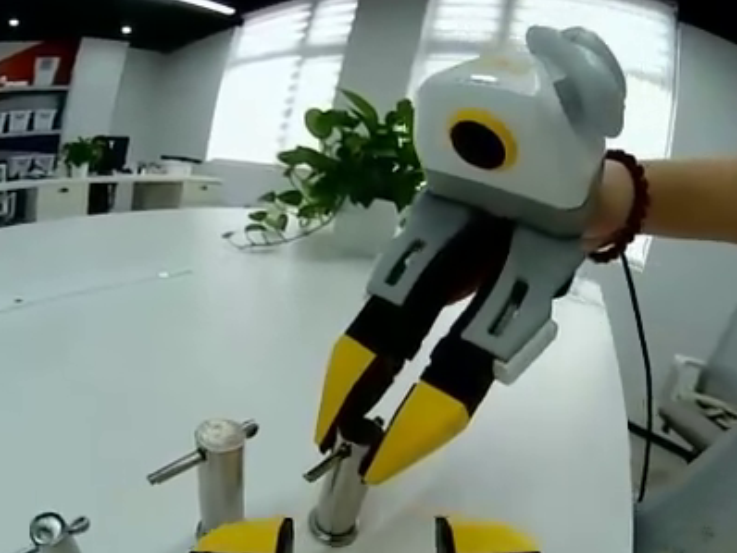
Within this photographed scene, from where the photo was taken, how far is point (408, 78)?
2.59 meters

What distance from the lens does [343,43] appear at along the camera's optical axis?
2.98 m

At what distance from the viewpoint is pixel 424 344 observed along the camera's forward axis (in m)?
0.43

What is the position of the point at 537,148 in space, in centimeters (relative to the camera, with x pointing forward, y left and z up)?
(12.1, -5.7, 4.6)

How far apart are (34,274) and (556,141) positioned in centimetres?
59.1

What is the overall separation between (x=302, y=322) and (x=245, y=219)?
0.74 m

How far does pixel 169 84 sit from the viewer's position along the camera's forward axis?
4456 mm

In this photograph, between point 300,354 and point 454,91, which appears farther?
point 300,354

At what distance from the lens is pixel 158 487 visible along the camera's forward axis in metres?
0.16

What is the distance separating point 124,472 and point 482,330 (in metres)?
0.19

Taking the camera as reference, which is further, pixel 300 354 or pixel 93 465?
pixel 300 354

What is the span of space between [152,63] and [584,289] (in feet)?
18.79

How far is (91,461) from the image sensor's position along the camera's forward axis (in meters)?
0.16

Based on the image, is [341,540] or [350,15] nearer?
[341,540]

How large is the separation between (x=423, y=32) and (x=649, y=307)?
2.38 metres

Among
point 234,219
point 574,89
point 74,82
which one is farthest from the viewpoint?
point 74,82

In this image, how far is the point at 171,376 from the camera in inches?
10.28

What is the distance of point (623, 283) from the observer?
195.5 cm

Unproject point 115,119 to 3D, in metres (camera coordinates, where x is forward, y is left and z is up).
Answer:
(4.099, 3.238, 2.250)

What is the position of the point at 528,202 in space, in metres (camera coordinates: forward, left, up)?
(0.143, -0.062, 0.031)

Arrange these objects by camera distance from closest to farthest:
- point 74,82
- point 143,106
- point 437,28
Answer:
point 437,28 < point 74,82 < point 143,106

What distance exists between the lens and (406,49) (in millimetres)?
2576

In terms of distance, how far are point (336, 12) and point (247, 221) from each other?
9.883 ft
